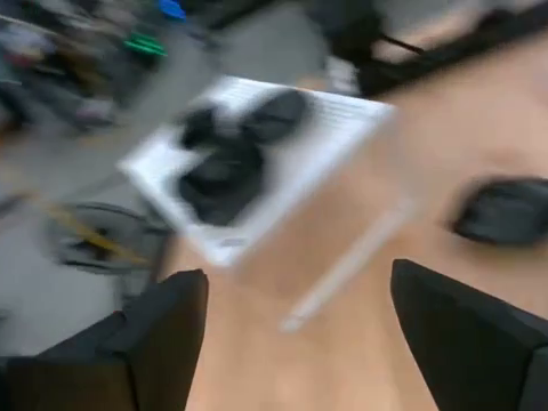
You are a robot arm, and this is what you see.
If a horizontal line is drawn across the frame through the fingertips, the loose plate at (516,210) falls above it.
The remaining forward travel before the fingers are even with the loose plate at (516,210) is 221 mm.
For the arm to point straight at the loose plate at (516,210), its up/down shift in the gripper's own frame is 61 mm down.
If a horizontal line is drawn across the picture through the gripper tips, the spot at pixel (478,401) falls below it.
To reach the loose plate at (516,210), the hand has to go right.
